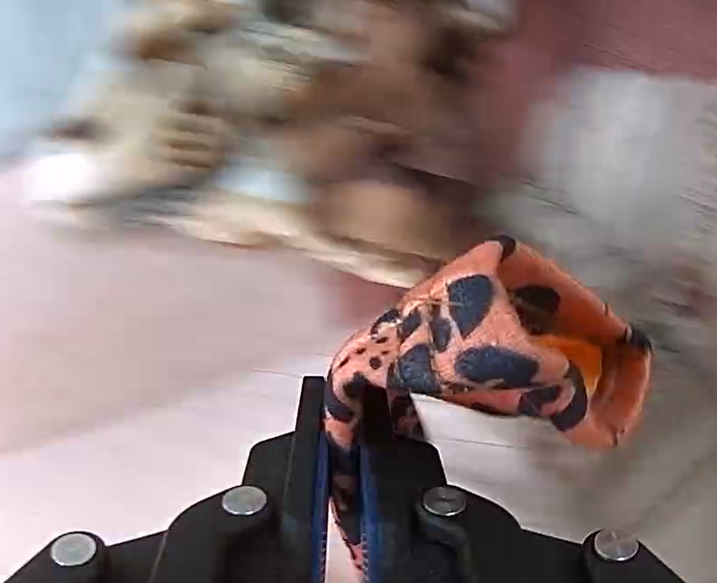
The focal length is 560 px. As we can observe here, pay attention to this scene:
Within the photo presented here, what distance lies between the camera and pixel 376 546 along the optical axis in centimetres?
7.5

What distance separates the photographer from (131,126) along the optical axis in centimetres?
37.6

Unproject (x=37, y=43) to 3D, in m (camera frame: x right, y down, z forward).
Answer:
(-0.310, -0.234, 0.429)

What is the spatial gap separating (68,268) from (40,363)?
0.087 m

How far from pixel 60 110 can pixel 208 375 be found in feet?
0.953

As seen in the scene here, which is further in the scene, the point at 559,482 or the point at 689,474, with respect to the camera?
the point at 559,482

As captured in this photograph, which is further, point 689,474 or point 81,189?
point 81,189

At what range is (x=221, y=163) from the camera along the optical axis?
415mm

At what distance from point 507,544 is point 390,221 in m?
0.315

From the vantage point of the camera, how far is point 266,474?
0.089 meters

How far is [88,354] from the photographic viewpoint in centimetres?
42.7

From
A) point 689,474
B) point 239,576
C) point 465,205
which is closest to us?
point 239,576

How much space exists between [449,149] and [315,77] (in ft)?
0.390

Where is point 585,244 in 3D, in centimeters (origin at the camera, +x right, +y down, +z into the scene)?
(17.6, -3.3, 40.2)

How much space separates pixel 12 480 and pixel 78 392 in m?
0.102

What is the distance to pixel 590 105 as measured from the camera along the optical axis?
417 millimetres

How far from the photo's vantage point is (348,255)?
418 millimetres

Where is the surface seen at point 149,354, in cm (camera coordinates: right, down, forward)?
(-17.6, 5.6, 44.5)

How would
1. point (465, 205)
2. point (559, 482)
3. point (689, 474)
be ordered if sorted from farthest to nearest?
point (465, 205) → point (559, 482) → point (689, 474)

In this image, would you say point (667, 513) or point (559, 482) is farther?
point (559, 482)

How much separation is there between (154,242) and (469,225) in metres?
0.250

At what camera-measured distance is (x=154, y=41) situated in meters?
0.386

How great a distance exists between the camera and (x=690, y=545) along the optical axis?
25.2 cm
